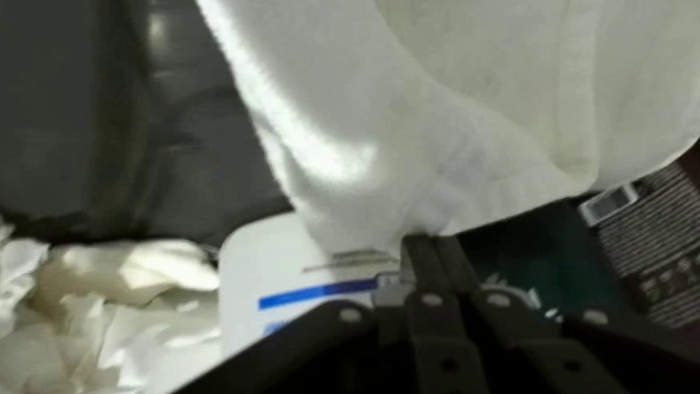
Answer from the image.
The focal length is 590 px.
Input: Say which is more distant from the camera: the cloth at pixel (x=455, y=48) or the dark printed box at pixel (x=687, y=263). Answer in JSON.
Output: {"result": "dark printed box"}
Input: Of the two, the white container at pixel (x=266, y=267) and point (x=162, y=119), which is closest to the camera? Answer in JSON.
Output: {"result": "point (x=162, y=119)"}
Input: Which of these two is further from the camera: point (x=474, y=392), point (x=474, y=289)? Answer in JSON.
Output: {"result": "point (x=474, y=289)"}
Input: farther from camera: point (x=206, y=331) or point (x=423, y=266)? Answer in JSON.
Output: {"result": "point (x=206, y=331)"}
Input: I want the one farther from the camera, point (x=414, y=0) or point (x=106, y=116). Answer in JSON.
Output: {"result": "point (x=106, y=116)"}
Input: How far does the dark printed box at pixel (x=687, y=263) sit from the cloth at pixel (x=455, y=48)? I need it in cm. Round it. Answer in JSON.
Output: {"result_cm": 14}
